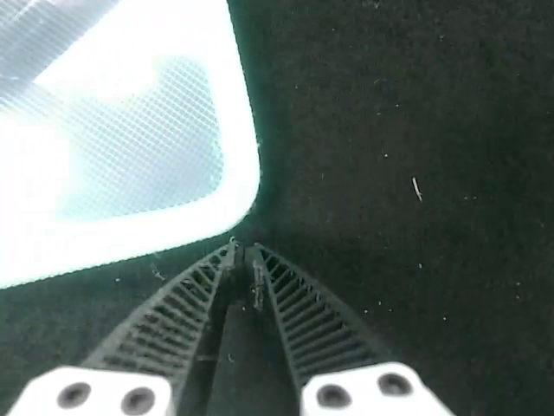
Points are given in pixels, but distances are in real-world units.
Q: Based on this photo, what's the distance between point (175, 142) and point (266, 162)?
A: Approx. 3.3 cm
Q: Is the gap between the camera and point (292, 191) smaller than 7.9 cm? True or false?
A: False
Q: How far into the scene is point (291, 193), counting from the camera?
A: Approx. 14.4 cm
